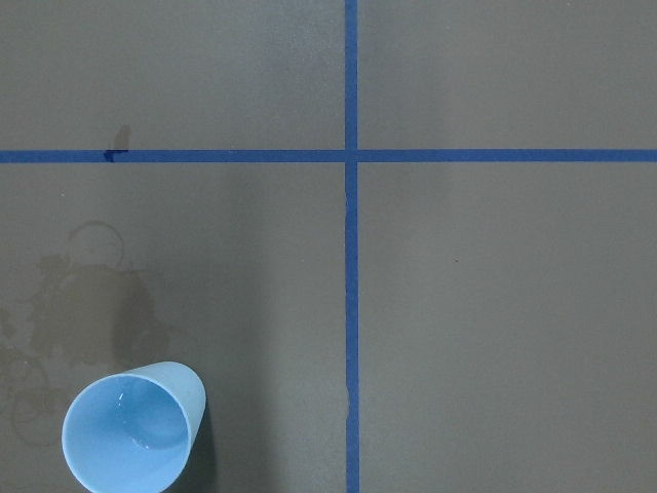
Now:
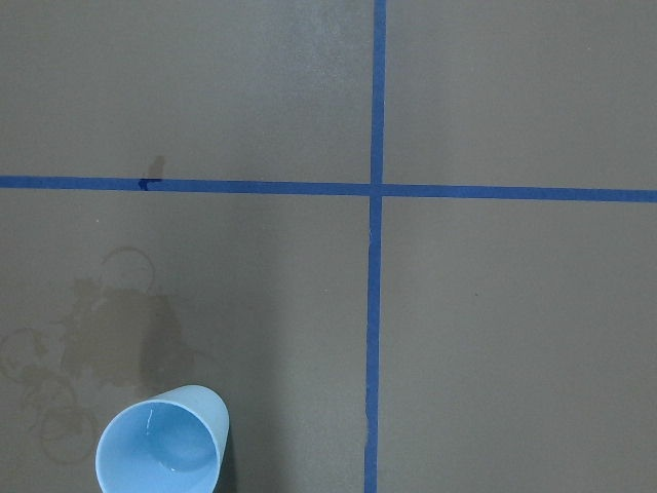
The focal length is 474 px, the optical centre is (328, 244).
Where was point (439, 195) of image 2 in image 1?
[417, 160]
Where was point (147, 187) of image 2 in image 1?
[113, 158]
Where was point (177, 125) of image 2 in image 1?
[142, 93]
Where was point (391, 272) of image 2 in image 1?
[369, 240]
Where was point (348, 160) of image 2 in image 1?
[322, 126]
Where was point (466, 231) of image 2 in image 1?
[445, 196]
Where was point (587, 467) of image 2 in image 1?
[574, 434]
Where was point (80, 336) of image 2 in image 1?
[49, 314]
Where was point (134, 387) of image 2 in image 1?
[107, 366]
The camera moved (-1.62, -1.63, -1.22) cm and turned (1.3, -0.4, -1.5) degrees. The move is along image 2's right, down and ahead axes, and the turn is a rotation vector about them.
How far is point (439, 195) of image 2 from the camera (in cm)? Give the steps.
Match in image 1: (417, 160)
Lens distortion: small
With the camera's turn undone = (417, 160) rotated by (-1.3, 0.4, 1.5) degrees = (422, 173)
Shift in y = 173 - 195 = -22 px
Pixels from centre = 173 - 244 = -71 px
Depth = (focal length * move down - pixels from centre * move ahead) / shift = (474 * (-1.63) - (-71) * (-1.22)) / (-22) = (-772.62 - 86.62) / (-22) = -859.24 / (-22) = 39.1 cm
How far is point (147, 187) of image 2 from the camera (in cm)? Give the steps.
Match in image 1: (113, 158)
Lens distortion: small
With the camera's turn undone = (113, 158) rotated by (-1.3, 0.4, 1.5) degrees = (120, 164)
Shift in x = 120 - 147 = -27 px
Pixels from centre = 120 - 328 = -208 px
Depth = (focal length * move right - pixels from centre * move ahead) / shift = (474 * (-1.62) - (-208) * (-1.22)) / (-27) = (-767.88 - 253.76) / (-27) = -1021.64 / (-27) = 37.8 cm
